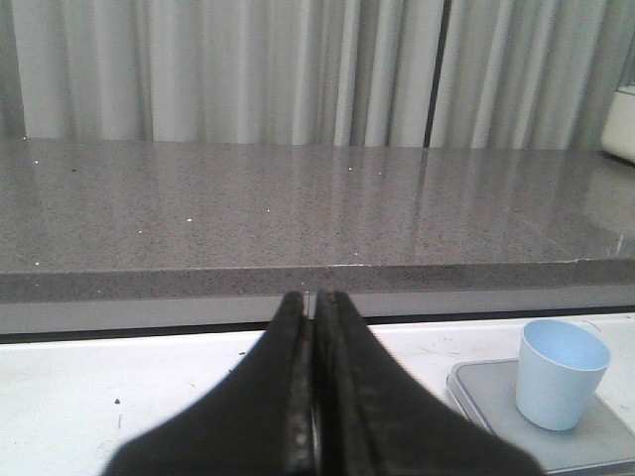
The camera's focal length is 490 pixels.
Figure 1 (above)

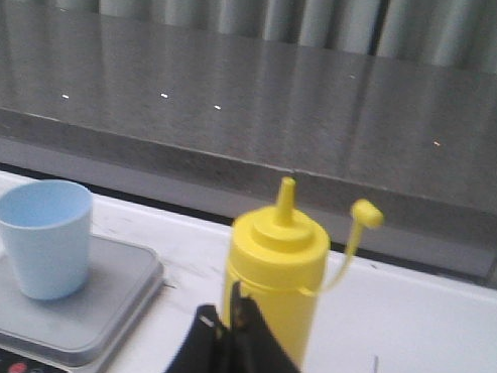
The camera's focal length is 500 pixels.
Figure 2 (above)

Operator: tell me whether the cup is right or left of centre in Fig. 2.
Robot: left
